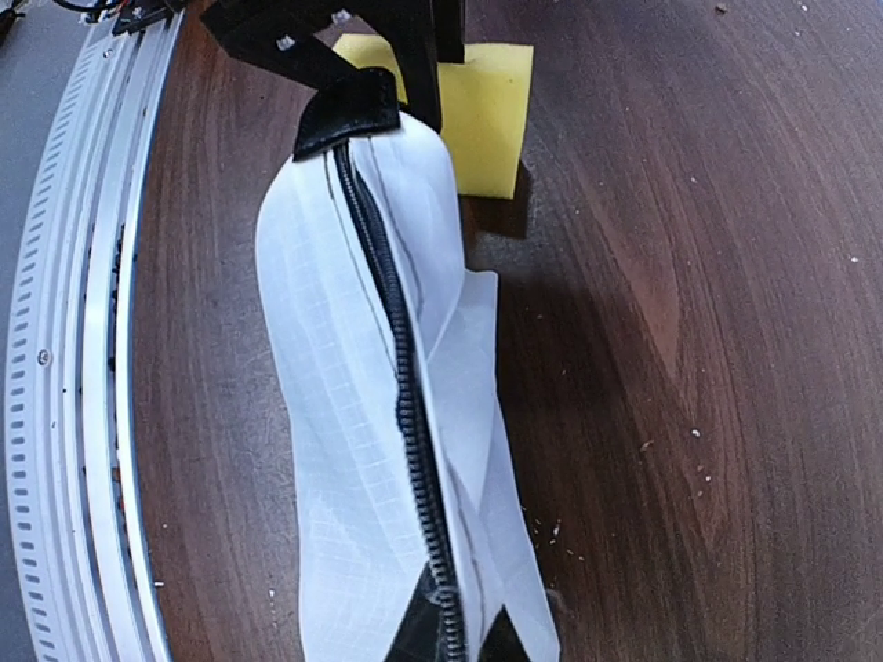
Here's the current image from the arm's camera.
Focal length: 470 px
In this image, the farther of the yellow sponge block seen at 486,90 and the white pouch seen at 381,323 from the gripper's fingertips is the yellow sponge block.
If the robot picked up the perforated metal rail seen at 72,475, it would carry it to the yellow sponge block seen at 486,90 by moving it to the right in the frame.
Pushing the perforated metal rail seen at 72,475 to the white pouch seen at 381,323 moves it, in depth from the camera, closer
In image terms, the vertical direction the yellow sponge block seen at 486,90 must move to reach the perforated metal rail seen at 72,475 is down.
